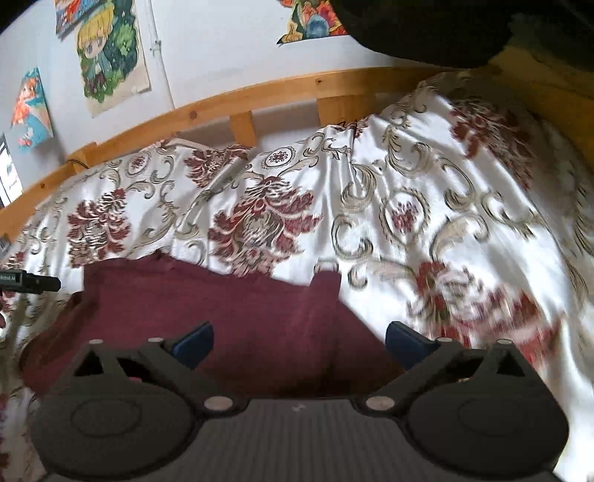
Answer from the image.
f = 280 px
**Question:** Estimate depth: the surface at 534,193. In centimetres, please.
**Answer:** 23

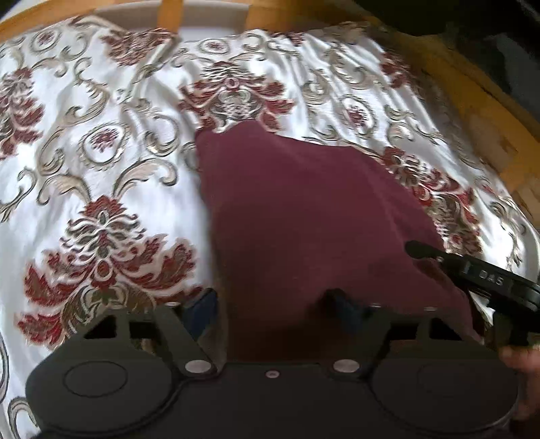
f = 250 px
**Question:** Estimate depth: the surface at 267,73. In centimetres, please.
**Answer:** 33

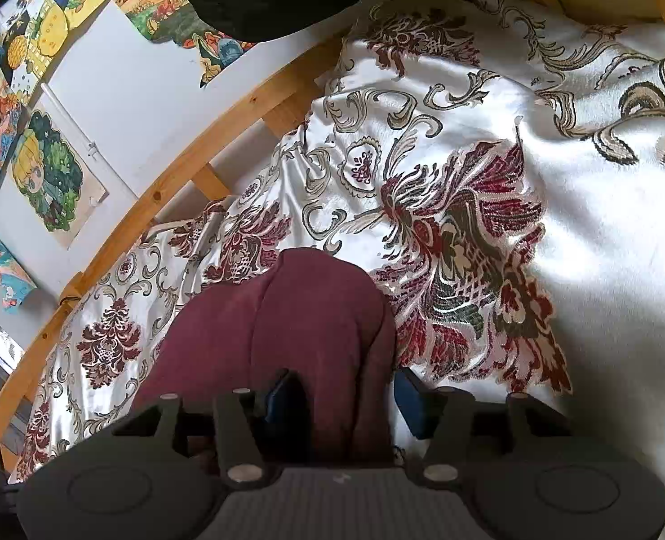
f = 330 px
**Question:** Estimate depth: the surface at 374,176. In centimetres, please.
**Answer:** 30

